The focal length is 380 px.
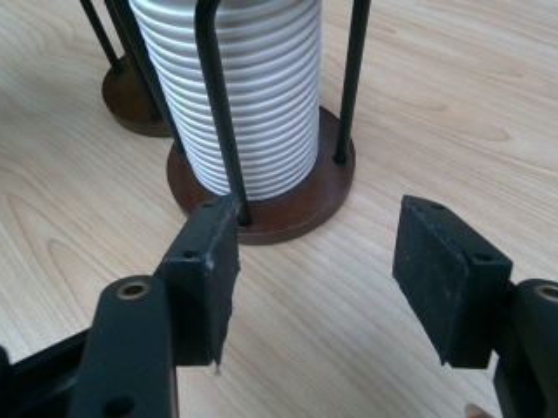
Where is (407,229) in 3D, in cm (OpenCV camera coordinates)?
(3.3, 0.5, 9.7)

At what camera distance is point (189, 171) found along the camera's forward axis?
0.212 meters

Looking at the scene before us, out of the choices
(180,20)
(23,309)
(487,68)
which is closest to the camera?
(180,20)

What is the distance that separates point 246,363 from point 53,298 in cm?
10.3

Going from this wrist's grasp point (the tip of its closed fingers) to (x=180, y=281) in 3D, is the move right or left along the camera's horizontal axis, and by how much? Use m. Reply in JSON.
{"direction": "left", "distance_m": 0.028}

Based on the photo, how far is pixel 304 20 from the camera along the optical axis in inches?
5.45

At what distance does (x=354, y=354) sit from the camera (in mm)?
162

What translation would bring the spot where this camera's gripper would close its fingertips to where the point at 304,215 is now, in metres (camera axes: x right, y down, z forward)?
(0.004, -0.003, 0.080)

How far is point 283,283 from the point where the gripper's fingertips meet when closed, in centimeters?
7.7

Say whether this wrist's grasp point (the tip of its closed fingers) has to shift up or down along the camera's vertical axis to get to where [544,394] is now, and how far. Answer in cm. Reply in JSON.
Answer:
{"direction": "down", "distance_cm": 2.0}

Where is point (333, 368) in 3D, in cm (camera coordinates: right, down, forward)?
(2.3, 6.7, 15.9)

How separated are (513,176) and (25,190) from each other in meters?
0.286

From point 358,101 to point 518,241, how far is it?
0.129m

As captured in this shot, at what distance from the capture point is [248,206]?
19.7 centimetres

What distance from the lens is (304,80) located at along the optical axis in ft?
0.516

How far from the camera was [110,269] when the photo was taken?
7.63 inches

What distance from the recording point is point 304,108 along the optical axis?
168 mm

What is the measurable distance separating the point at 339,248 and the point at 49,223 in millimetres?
161

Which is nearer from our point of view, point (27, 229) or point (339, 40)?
point (27, 229)

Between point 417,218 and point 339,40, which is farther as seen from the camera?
point 339,40

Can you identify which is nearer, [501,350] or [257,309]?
[501,350]

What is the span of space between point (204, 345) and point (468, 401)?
0.126 meters

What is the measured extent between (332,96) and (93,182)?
0.164m

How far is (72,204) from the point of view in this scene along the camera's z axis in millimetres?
220

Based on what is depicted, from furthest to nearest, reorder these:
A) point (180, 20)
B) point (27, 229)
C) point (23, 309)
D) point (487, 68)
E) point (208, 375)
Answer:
point (487, 68), point (27, 229), point (23, 309), point (208, 375), point (180, 20)

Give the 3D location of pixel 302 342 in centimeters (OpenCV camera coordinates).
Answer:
(1.0, 5.9, 16.6)

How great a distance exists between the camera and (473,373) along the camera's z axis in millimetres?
155
